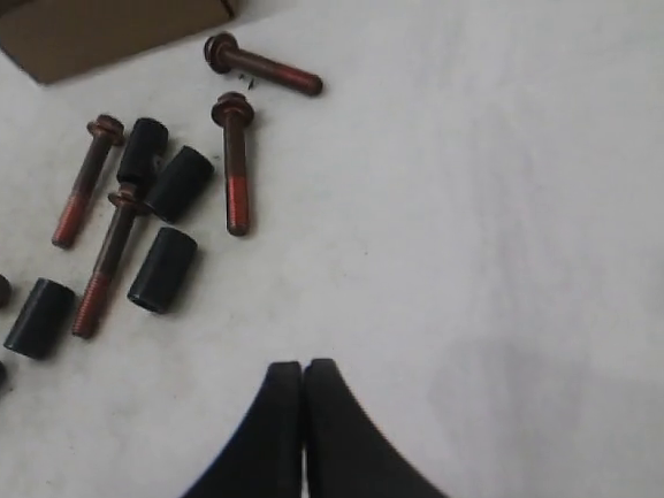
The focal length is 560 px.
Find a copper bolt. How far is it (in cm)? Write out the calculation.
Pixel: (107, 131)
Opposite edges: (71, 246), (111, 116)
Size in the image = √((111 - 71)² + (246 - 116)²) = 136 px
Actual size ≈ 7.1 cm
Distance from the camera = focal length · actual size / size in the image = 560 · 7.1 / 136 = 29.2 cm
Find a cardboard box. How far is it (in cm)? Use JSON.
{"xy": [56, 39], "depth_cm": 33.7}
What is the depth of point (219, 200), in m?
0.256
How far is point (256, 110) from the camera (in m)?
0.274
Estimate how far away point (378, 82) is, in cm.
25.0
